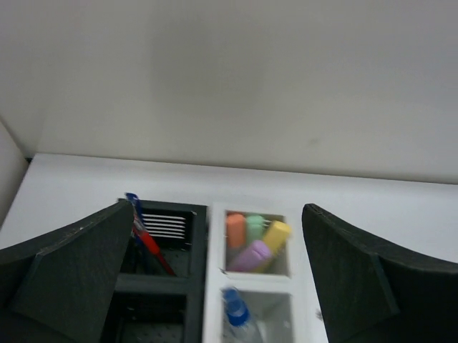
**Which of the blue-capped marker @ [235, 311] and the red pen @ [150, 246] is the more distant one from the gripper's fingertips?**
red pen

**Tell me the name of whichever is closer to the gripper's fingertips, the white organizer @ [213, 271] or the black organizer @ [161, 209].**
white organizer

